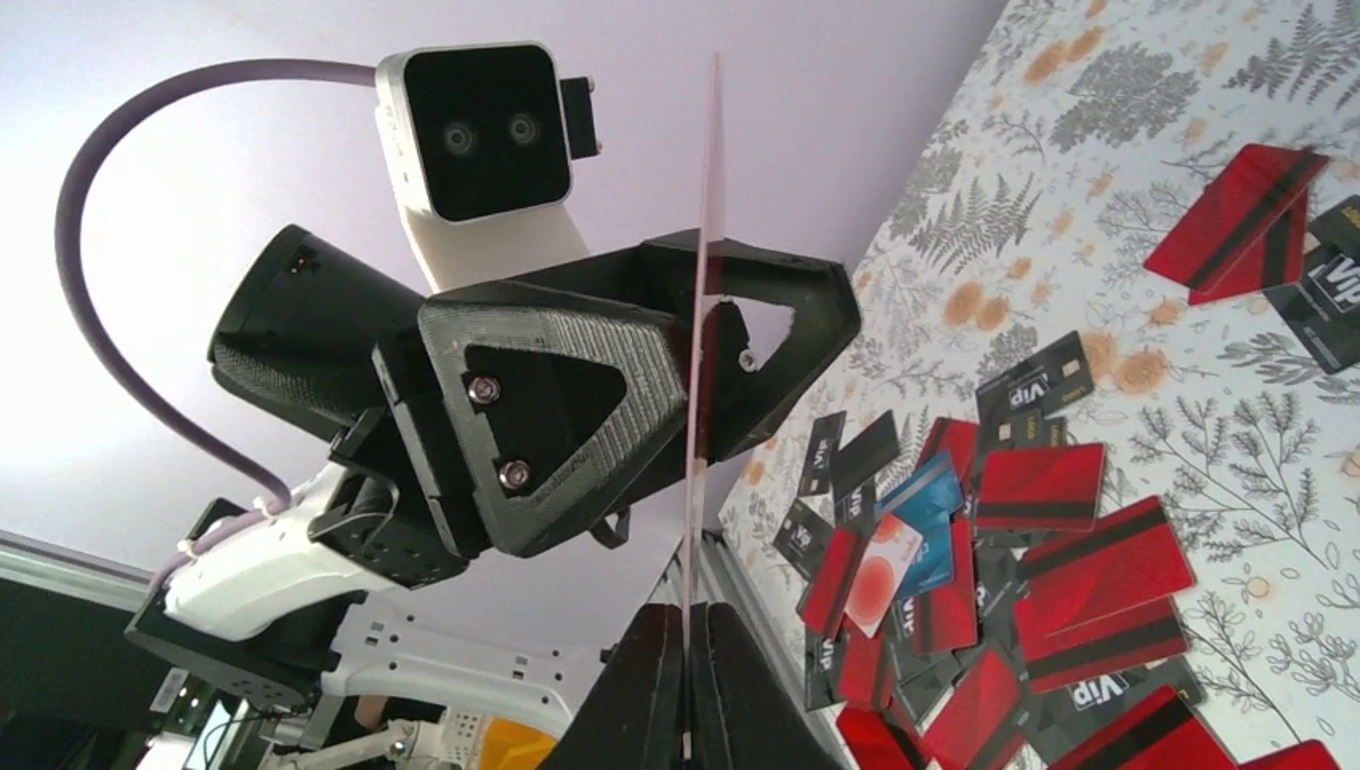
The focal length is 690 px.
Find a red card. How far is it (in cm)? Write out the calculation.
Pixel: (1041, 480)
Endpoints: (1039, 446), (1039, 528)
Span in pixels = 528 - 446 = 82 px
Physical span ≈ 5.3 cm
Distance = focal length · physical span / span in pixels = 690 · 5.3 / 82 = 44.6 cm
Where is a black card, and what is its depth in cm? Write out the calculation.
Pixel: (828, 425)
Endpoints: (812, 494), (830, 415)
Span in pixels = √((830 - 812)² + (494 - 415)²) = 81 px
Physical span ≈ 8.1 cm
Distance = focal length · physical span / span in pixels = 690 · 8.1 / 81 = 69.0 cm
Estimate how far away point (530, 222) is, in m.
0.194
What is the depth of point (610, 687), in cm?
6.7
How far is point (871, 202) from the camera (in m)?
0.785
